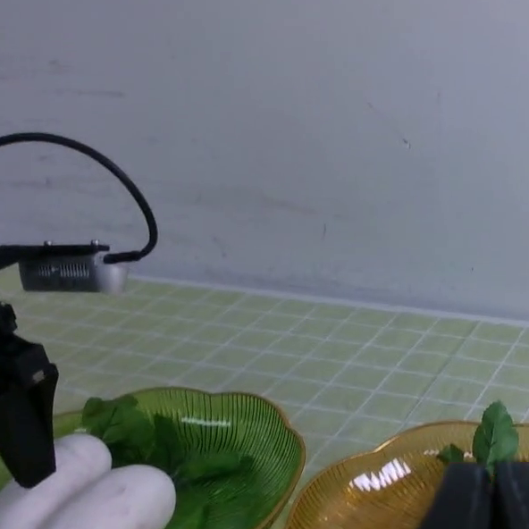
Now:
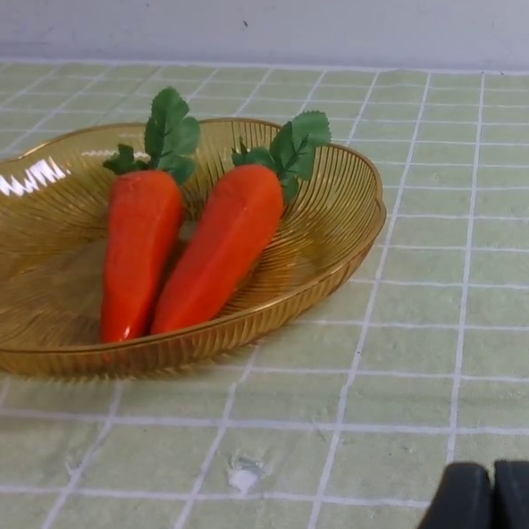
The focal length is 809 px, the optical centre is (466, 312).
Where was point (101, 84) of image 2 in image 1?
[429, 340]
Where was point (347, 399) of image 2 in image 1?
out of view
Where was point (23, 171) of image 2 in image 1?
[380, 467]
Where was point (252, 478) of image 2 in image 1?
out of view
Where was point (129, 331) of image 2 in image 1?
out of view
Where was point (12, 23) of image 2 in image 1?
[365, 275]
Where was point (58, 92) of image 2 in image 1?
[395, 346]
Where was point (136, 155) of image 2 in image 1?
[465, 455]
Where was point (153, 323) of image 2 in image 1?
out of view
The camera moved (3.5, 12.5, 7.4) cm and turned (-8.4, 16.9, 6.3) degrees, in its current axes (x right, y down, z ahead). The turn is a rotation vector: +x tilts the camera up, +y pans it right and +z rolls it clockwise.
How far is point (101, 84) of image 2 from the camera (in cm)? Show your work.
Match in image 1: (429, 340)
Lens distortion: small
With the camera's turn undone = (429, 340) rotated by (8.4, -16.9, -6.3) degrees = (175, 236)
Shift in y = 236 - 84 = 152 px
Pixels from centre = 236 - 312 = -76 px
Depth = (focal length × move down - pixels from centre × move ahead) / shift = (809 × 12.5 - (-76) × 7.4) / 152 = (10112.5 - (-562.4)) / 152 = 10674.9 / 152 = 70.2 cm
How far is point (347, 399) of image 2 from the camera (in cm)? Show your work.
Match in image 1: out of view, so can't triangulate
Estimated depth ≈ 36.2 cm
